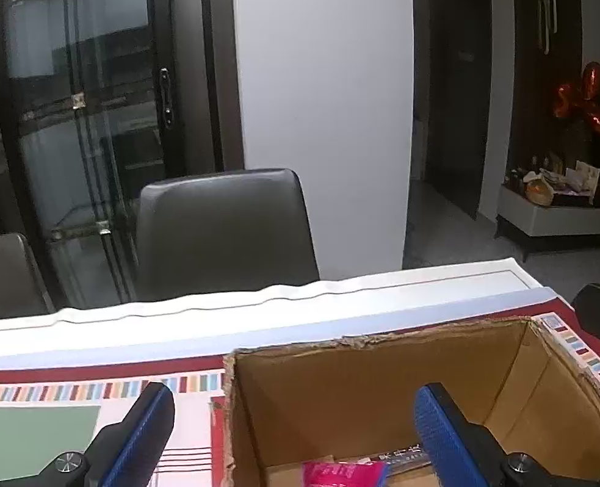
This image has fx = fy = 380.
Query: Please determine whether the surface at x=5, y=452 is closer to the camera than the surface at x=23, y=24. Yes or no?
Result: Yes.
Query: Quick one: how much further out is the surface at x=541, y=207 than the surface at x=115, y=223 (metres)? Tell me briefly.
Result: By about 0.53 m.
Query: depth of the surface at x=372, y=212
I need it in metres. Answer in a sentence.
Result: Its depth is about 1.38 m.
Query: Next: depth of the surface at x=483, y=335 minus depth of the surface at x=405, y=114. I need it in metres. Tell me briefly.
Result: Just about -0.99 m.
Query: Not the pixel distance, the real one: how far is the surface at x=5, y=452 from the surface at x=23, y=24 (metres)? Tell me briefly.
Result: Roughly 1.43 m in a straight line.
